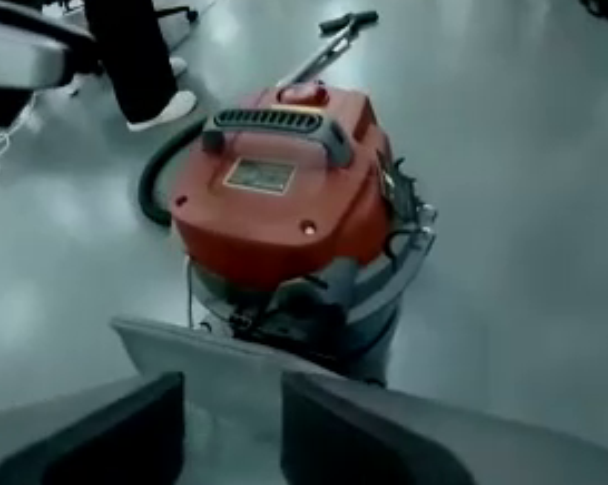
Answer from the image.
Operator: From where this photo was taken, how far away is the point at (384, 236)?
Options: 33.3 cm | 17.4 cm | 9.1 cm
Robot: 33.3 cm
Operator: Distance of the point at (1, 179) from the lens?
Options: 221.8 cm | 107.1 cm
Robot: 107.1 cm
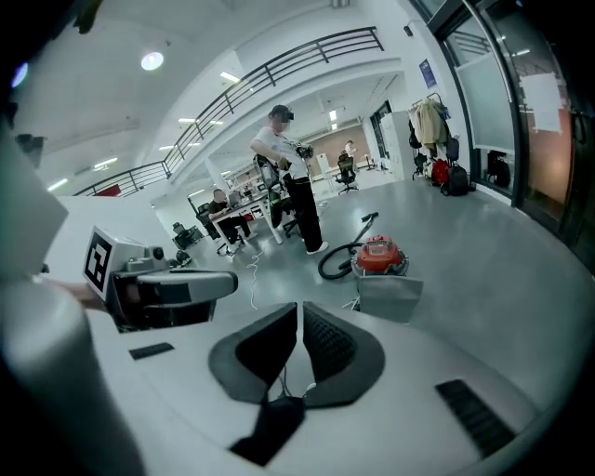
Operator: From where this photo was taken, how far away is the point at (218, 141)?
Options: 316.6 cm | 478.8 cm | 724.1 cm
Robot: 316.6 cm
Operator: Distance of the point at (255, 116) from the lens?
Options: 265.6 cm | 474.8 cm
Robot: 265.6 cm
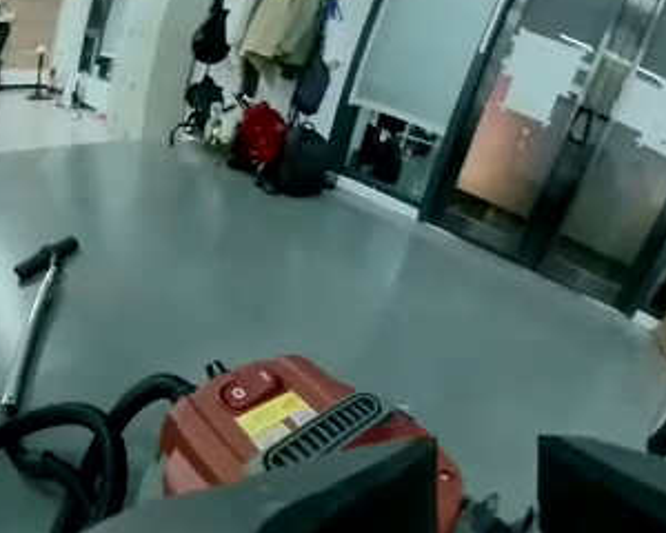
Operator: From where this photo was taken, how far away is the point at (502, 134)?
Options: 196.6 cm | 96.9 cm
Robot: 196.6 cm
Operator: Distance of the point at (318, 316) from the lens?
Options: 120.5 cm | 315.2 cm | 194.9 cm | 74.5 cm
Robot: 120.5 cm
